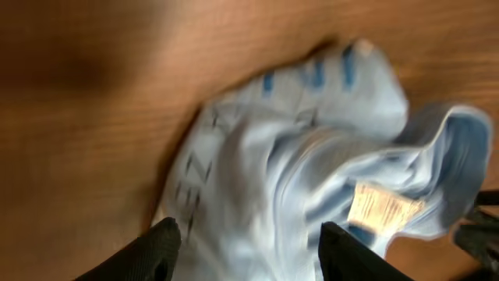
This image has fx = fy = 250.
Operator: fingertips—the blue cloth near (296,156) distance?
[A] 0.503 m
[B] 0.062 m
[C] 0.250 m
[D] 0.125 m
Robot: B
